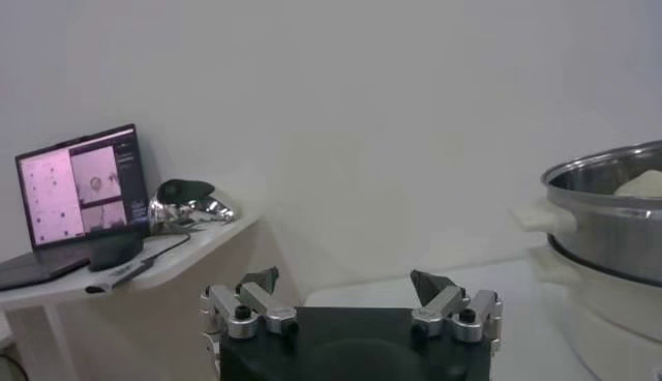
Operator: Find the distance between the point at (333, 57) and the camera.
A) 1.470 m
B) 0.685 m
Robot: B) 0.685 m
Operator: Find the distance between the point at (539, 235) and the camera.
A) 1.127 m
B) 0.674 m
Robot: B) 0.674 m
Operator: Find the distance between the point at (431, 196) and the camera.
A) 1.486 m
B) 0.701 m
Robot: B) 0.701 m
Operator: Find the distance between the point at (116, 184) and the camera.
A) 0.549 m
B) 0.770 m
Robot: B) 0.770 m
